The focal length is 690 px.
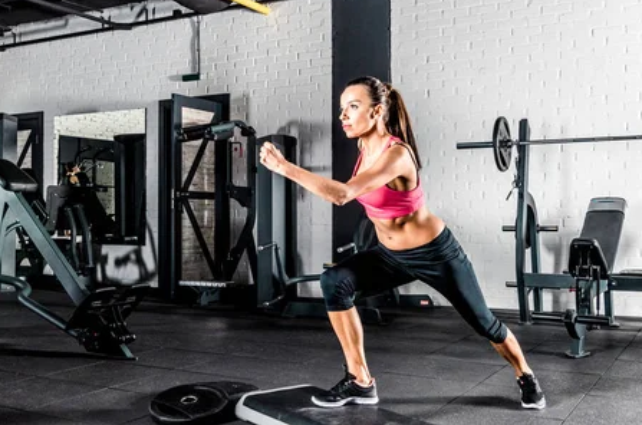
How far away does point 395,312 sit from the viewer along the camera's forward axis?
6277mm

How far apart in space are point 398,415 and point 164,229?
16.7ft

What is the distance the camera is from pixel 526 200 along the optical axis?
16.9ft

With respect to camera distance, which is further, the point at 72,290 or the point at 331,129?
the point at 331,129

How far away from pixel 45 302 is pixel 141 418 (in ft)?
15.5

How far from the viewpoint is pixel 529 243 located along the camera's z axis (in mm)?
5665

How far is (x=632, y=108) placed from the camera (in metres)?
5.77

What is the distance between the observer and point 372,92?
2764 mm

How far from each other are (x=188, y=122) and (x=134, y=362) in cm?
444

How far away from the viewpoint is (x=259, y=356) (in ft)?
14.1

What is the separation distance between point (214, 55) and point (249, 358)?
14.8 feet

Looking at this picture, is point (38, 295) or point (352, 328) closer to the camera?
point (352, 328)

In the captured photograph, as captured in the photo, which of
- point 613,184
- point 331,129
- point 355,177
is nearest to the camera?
point 355,177

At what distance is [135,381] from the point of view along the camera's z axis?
3.63 metres

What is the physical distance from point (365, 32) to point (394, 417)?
503 centimetres

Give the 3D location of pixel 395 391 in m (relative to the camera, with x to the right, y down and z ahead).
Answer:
(0.37, 0.89, 3.41)

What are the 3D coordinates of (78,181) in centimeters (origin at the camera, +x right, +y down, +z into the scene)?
(-284, -36, 807)

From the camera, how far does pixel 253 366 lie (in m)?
4.01

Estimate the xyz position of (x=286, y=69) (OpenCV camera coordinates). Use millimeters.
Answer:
(-366, -1515, 7359)

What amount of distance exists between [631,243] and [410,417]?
3724 mm

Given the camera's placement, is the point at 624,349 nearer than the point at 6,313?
Yes

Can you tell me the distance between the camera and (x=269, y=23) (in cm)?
747

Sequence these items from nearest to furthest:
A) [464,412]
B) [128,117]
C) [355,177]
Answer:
[355,177] → [464,412] → [128,117]
